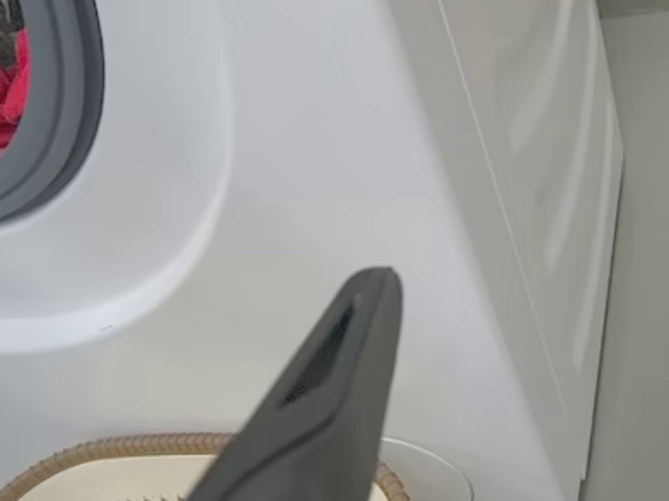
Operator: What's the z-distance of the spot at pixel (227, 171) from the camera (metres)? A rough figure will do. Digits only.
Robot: 0.38
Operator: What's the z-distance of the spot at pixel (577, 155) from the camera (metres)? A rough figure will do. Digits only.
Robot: 0.58
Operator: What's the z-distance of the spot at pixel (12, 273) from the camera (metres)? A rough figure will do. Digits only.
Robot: 0.50
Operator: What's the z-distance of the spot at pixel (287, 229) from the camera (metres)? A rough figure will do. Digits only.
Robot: 0.39
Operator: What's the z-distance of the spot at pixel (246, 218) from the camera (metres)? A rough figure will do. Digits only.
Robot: 0.39
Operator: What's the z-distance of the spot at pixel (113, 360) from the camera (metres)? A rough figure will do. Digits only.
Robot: 0.50
